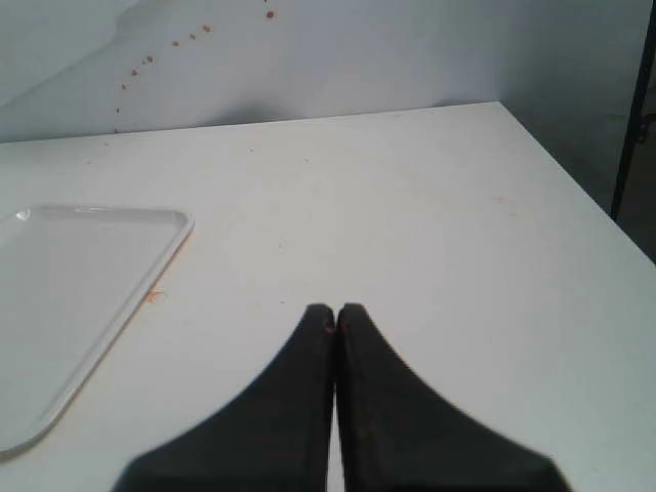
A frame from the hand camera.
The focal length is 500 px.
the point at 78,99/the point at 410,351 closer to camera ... the point at 410,351
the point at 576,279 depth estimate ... 390 mm
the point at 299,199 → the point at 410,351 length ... 226 mm
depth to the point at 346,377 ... 90 mm
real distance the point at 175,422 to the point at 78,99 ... 521 mm
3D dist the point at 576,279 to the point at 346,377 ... 354 mm
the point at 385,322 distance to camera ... 364 mm
